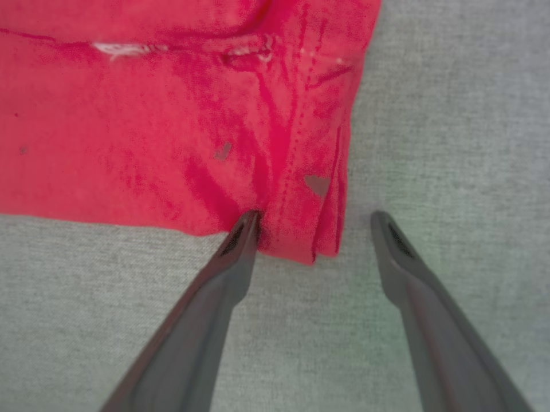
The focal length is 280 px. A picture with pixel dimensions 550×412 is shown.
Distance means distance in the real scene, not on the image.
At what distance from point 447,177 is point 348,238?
41 mm

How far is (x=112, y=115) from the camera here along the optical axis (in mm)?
104

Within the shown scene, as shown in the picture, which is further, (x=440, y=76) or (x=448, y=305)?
(x=440, y=76)

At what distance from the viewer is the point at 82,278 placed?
0.120m

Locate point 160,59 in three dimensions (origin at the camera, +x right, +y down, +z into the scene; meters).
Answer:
(-0.038, -0.049, 0.098)

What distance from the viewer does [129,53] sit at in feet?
0.325

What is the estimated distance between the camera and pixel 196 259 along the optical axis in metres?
0.110

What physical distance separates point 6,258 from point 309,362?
13.2 centimetres

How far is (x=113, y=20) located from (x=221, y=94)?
41 millimetres

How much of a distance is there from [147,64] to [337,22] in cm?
6.4

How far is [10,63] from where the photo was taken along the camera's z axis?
0.106 meters

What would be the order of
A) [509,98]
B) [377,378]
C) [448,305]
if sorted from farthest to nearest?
1. [377,378]
2. [509,98]
3. [448,305]

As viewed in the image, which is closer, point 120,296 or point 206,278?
point 206,278

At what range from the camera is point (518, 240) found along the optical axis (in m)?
0.091

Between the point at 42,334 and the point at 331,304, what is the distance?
12.7 cm

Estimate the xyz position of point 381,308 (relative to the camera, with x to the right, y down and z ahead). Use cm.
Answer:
(4.1, 3.9, 10.3)

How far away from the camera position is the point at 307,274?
0.344ft

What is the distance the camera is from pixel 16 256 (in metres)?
0.123

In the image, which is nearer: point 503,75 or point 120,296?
point 503,75

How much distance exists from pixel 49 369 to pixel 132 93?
131 mm

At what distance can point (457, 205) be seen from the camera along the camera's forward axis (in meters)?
0.092

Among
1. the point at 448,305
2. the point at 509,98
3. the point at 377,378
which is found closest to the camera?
the point at 448,305

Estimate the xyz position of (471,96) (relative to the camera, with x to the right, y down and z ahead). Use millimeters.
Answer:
(67, -37, 86)
